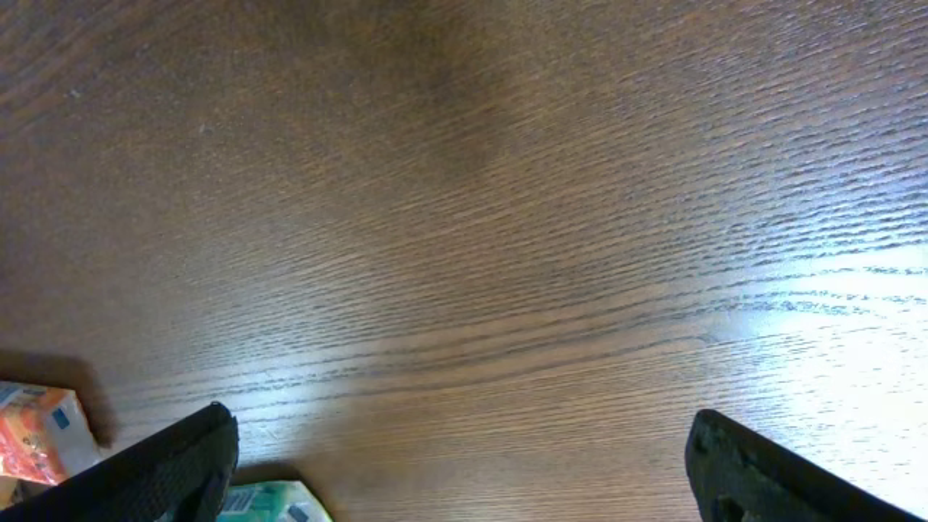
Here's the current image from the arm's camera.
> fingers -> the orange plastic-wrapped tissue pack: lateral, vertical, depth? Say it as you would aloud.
Left by twenty-three centimetres / down by thirteen centimetres / forward by twelve centimetres
